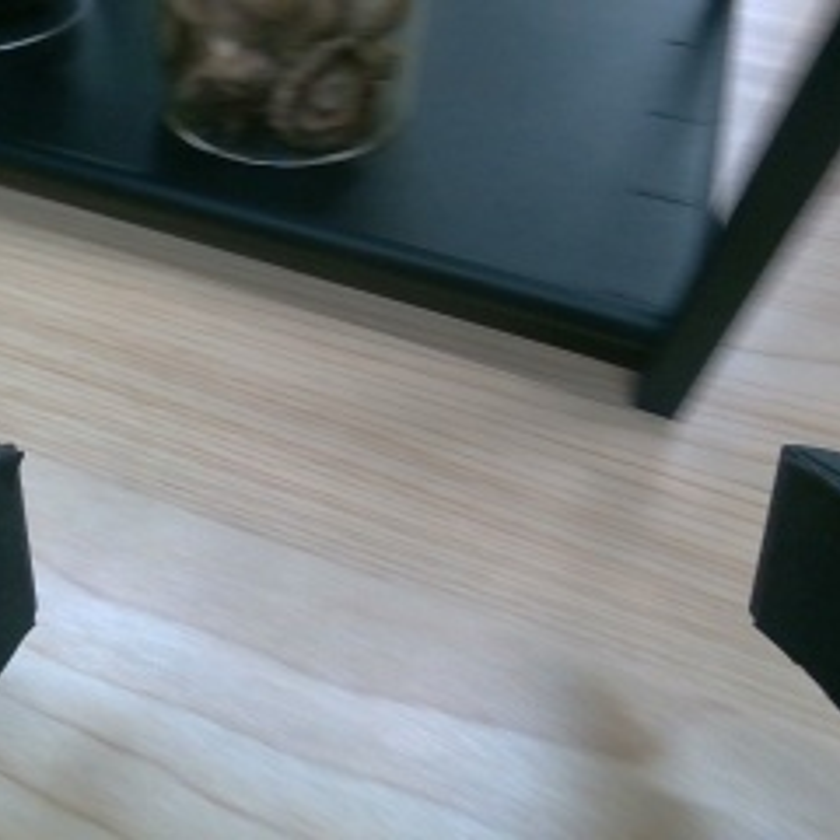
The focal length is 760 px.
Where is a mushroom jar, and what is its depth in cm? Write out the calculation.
Pixel: (285, 68)
Endpoints: (166, 84), (407, 84)
Span in pixels = 407 − 166 = 241 px
Physical span ≈ 5.7 cm
Depth = focal length × physical span ÷ span in pixels = 760 × 5.7 ÷ 241 = 18.0 cm
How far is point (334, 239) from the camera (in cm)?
15.7
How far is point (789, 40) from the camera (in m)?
0.25
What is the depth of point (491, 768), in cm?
10.6
